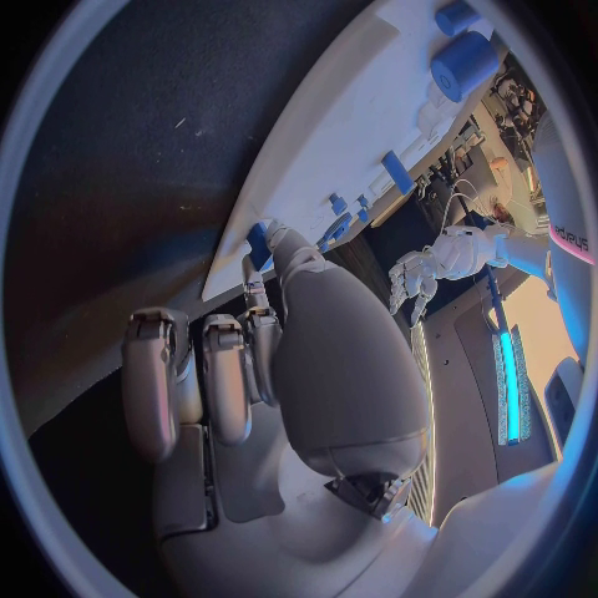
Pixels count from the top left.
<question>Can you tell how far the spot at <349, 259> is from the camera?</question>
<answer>About 163.3 centimeters from the camera.</answer>
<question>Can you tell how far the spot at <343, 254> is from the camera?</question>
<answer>About 155.5 centimeters from the camera.</answer>
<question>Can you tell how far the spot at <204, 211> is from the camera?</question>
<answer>About 8.6 centimeters from the camera.</answer>
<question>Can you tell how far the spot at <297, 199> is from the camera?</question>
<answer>About 10.5 centimeters from the camera.</answer>
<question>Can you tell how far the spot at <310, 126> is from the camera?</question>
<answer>About 6.1 centimeters from the camera.</answer>
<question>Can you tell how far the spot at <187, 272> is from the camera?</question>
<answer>About 11.6 centimeters from the camera.</answer>
